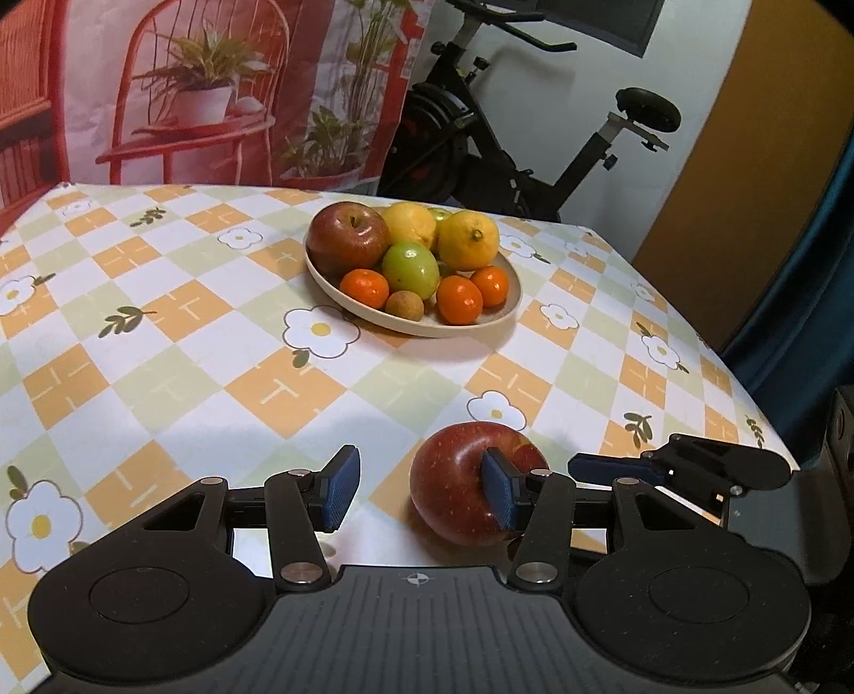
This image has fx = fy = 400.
Can you estimate how wide the green apple at (410, 268) actually is?
(a) 3.0 cm
(b) 4.6 cm
(c) 6.9 cm
Answer: (b) 4.6 cm
I want to know how far the exercise bike at (431, 165) is from the camera.
(a) 129.0 cm
(b) 73.1 cm
Answer: (a) 129.0 cm
Quick one: depth of the plate at (431, 326)?
(a) 18.9 cm
(b) 27.6 cm
(c) 40.2 cm
Answer: (b) 27.6 cm
